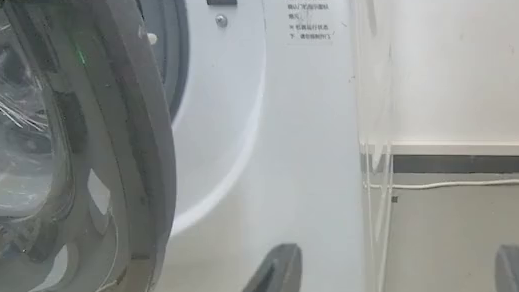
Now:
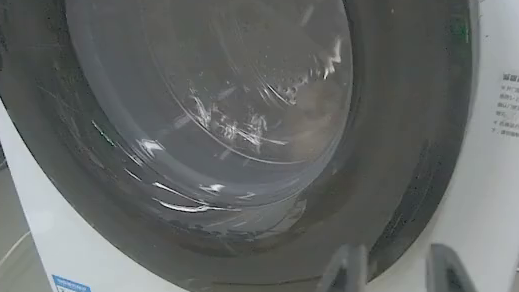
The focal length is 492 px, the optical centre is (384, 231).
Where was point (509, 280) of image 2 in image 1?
[361, 198]
